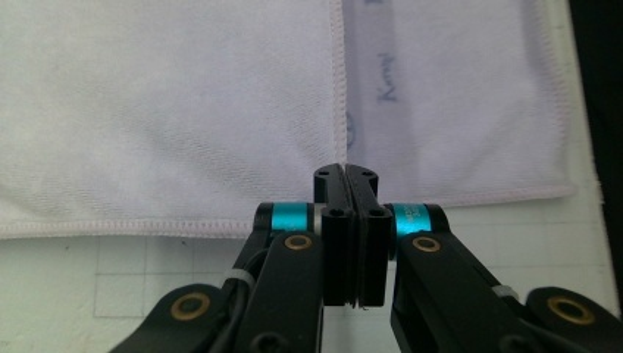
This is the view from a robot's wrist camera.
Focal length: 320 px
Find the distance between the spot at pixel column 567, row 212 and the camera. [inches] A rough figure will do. 6
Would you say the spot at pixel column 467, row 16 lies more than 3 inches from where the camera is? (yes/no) yes
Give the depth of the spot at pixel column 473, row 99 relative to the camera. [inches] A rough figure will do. 6
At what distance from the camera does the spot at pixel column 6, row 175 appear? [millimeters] 163
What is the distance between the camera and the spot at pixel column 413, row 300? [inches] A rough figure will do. 3
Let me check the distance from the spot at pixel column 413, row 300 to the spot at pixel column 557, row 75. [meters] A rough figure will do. 0.16
